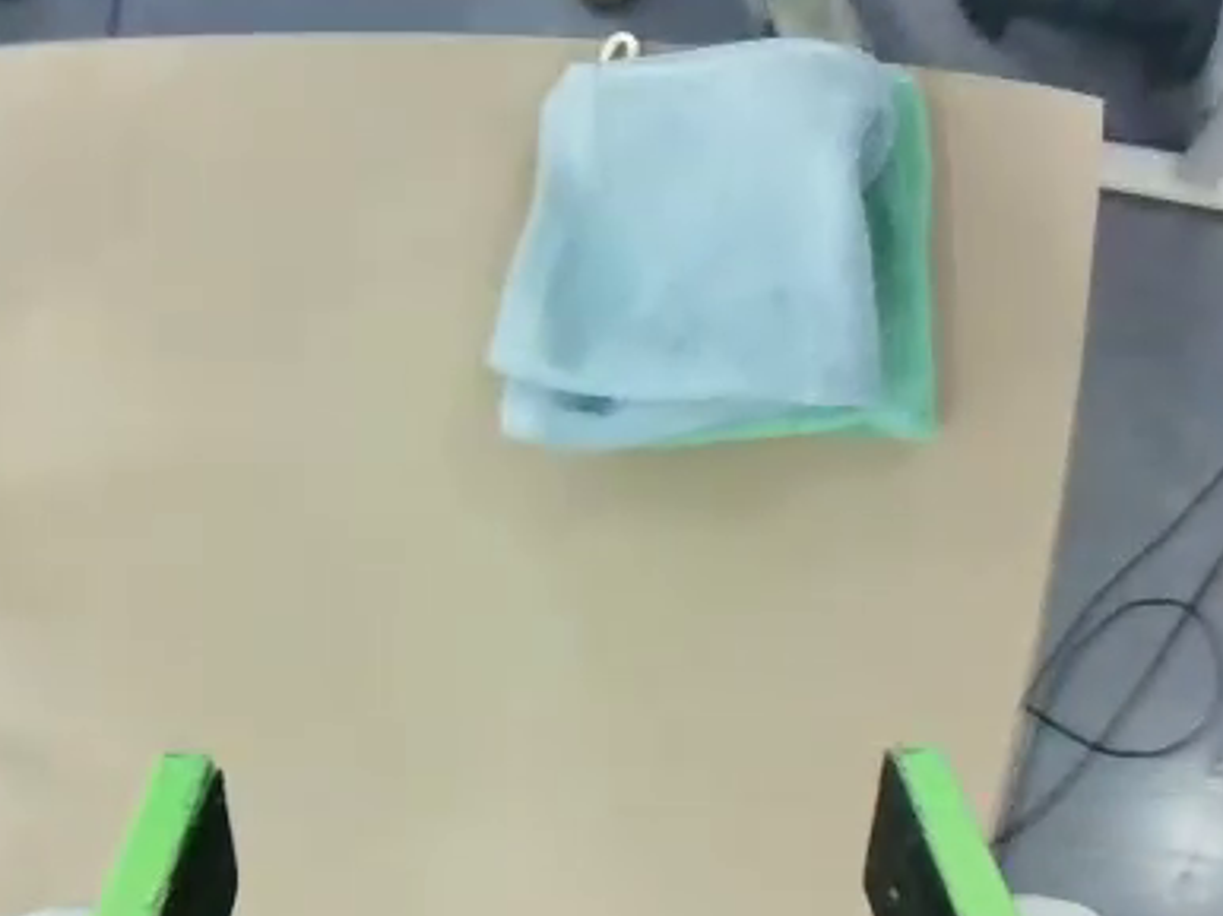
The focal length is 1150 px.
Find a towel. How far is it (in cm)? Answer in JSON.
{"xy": [685, 302], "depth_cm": 48.0}
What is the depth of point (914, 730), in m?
0.499
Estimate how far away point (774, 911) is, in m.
0.518
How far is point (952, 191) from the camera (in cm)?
50.0
